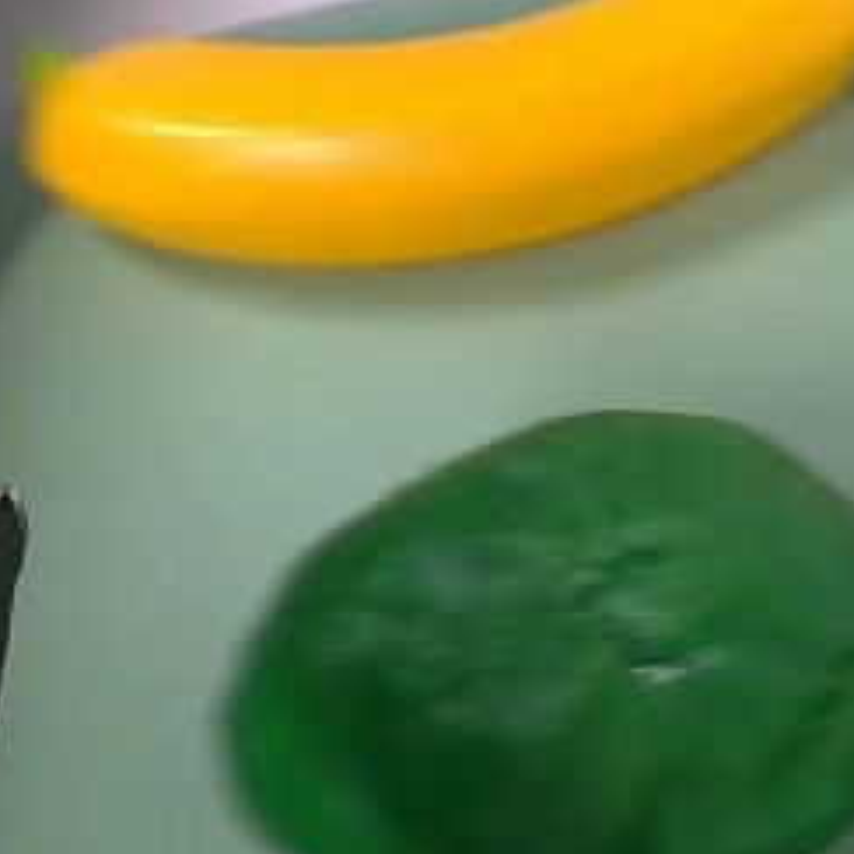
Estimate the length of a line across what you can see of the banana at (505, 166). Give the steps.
True size ≈ 3.2 cm
Endpoints: (479, 30), (520, 243)
Size in the image = sqrt((520 - 479)^2 + (243 - 30)^2) = 217 px
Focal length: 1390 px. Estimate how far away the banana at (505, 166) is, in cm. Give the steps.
Depth = focal length * true size / size in the image = 1390 * 3.2 / 217 = 20.5 cm
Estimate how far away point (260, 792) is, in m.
0.132
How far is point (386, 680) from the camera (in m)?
0.128
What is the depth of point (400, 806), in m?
0.123
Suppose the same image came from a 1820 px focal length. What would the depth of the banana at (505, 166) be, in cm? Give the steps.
Depth = focal length * true size / size in the image = 1820 * 3.2 / 217 = 26.8 cm
